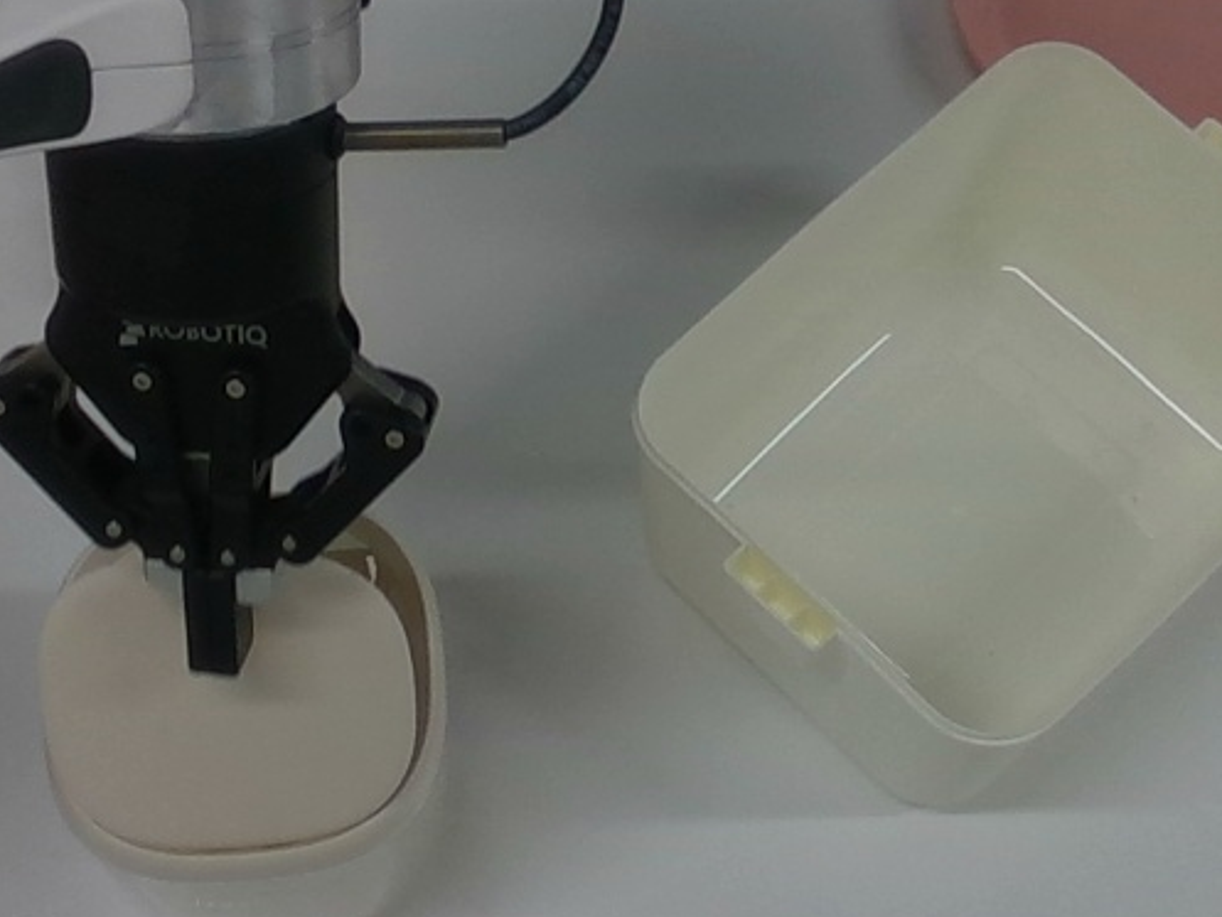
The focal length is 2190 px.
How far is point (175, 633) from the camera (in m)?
0.636
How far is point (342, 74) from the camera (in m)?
0.544
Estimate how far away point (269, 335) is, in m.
0.580
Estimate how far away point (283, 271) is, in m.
0.557
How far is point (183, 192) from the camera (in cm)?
53.5
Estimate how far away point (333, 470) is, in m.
0.606
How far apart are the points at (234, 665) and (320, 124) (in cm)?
16.7
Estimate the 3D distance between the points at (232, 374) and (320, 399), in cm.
2.5
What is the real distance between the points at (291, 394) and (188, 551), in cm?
6.1
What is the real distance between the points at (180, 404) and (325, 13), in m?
0.124
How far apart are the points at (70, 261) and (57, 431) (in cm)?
6.6
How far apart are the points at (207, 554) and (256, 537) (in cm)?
2.2
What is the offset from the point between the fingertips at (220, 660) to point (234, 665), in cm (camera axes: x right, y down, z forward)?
0.6, 0.0, -1.1
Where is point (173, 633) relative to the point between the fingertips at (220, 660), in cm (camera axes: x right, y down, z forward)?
-1.2, -0.9, -1.1
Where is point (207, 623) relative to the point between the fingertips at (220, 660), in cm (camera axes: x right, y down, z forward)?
-0.1, -1.2, -1.6
